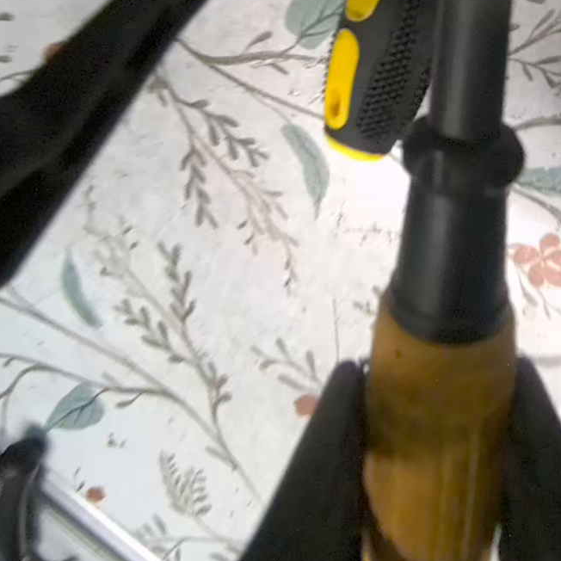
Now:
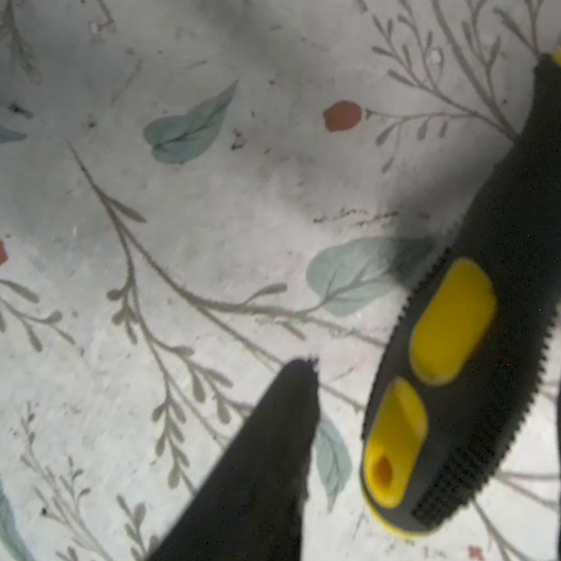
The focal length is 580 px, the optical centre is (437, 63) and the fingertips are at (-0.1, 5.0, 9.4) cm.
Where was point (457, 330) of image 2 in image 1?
out of view
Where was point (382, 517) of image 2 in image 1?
[336, 139]
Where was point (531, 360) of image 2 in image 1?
out of view
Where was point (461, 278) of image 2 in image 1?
out of view
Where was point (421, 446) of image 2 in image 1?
[356, 69]
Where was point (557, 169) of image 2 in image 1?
out of view
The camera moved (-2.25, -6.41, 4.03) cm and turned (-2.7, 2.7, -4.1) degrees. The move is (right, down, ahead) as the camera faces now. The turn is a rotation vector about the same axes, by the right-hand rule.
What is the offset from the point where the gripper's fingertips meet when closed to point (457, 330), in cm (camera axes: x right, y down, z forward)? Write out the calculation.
Same point in image 1: out of view, so can't triangulate
Depth by eye ≈ 9.2 cm
Right of the camera ≈ 0.3 cm
Down from the camera ≈ 4.0 cm
Offset = (right, down, depth) - fingertips = (0.3, 4.0, 9.2) - (-0.1, 5.0, 9.4) = (0.4, -1.0, -0.2) cm
Would the fingertips close on that exact spot? maybe
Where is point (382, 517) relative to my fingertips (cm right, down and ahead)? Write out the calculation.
Same point in image 1: (336, 139)
Lens distortion: small
With the camera's turn undone = (336, 139) rotated by (2.7, -2.7, 4.1) degrees = (304, 104)
Disparity in y = 104 - 517 = -413 px
Pixels from centre = 104 - 63 = 41 px
Depth = (focal length × move down - pixels from centre × move ahead) / disparity = (580 × (-6.41) - 41 × 4.03) / (-413) = (-3717.8 - 165.23) / (-413) = -3883.03 / (-413) = 9.4 cm
Right of the camera ≈ -0.9 cm
Down from the camera ≈ 6.9 cm
Offset = (right, down, depth) - fingertips = (-0.9, 6.9, 9.4) - (-0.1, 5.0, 9.4) = (-0.8, 1.9, 0.0) cm
Would the fingertips close on that exact spot? maybe
